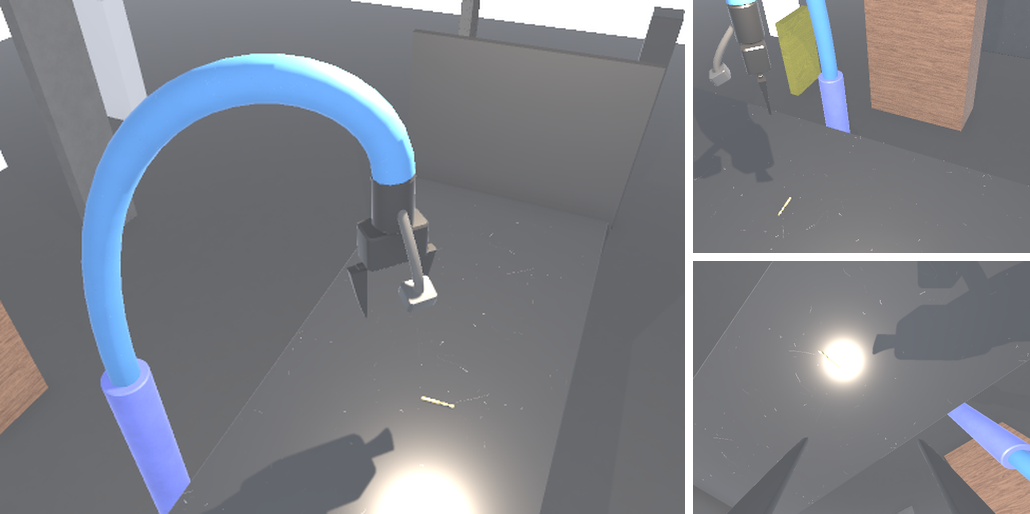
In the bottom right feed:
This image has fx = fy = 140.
The camera sees the spot at pixel 902,307 at a depth of 30 cm.
The camera sees the spot at pixel 842,504 at a depth of 178 cm.
The camera sees the spot at pixel 789,499 at a depth of 51 cm.
The camera sees the spot at pixel 934,296 at a depth of 29 cm.
